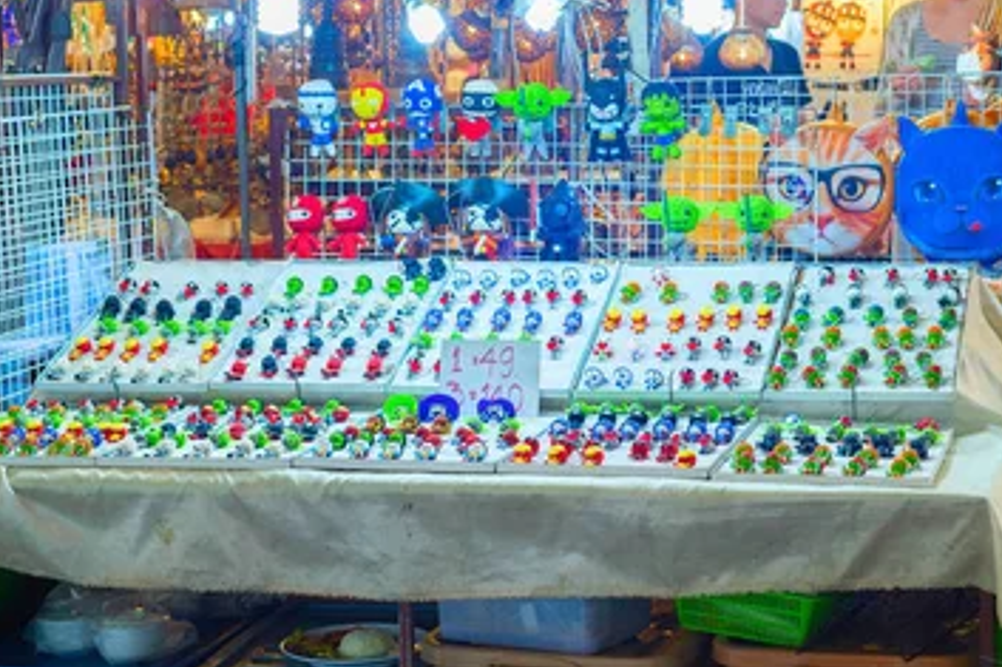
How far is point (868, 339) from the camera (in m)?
3.834
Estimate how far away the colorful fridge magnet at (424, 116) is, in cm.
448.8
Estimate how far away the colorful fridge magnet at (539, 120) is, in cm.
439.8
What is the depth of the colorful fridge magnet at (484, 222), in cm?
435.5
